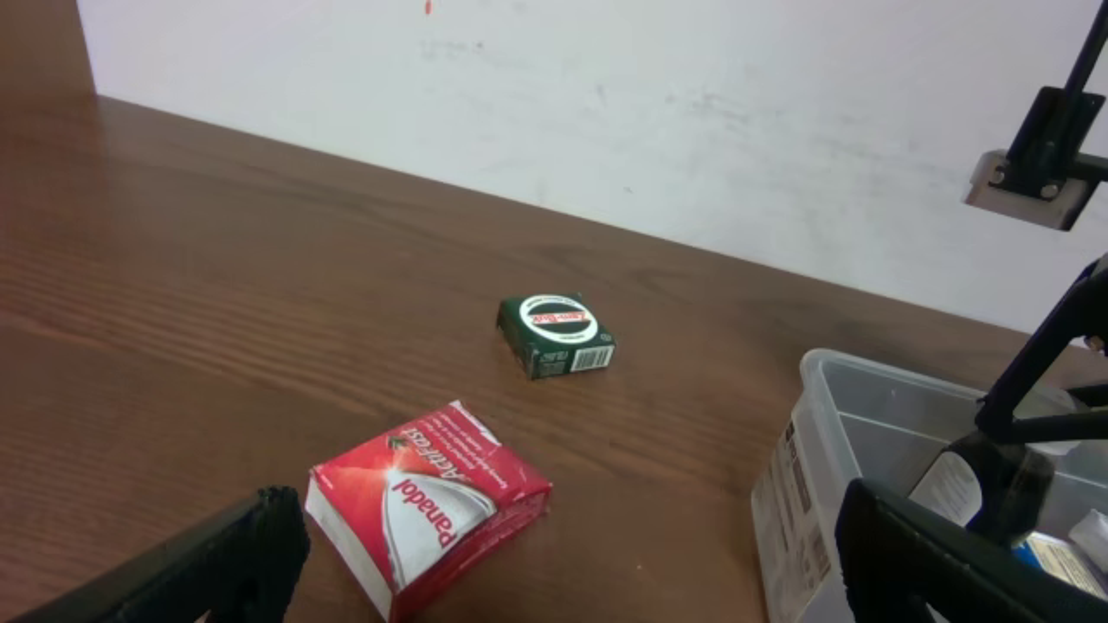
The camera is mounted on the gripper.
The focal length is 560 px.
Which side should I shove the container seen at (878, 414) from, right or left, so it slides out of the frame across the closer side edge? Left.
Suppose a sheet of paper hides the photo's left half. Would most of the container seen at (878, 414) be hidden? No.
